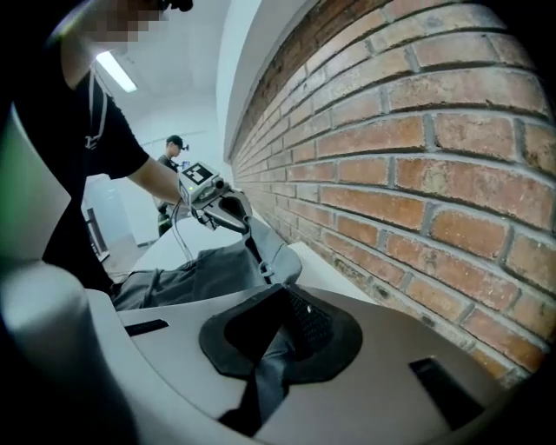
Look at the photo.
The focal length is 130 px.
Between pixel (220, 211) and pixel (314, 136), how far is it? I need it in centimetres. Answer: Around 28.7 centimetres.
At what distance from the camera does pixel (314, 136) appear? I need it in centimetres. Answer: Around 29.5 centimetres.
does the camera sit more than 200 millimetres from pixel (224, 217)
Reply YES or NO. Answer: YES.
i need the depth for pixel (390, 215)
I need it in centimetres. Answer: Around 18.4 centimetres.
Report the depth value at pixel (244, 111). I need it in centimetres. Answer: Around 74.6 centimetres.
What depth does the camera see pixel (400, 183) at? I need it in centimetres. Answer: Around 15.7 centimetres.
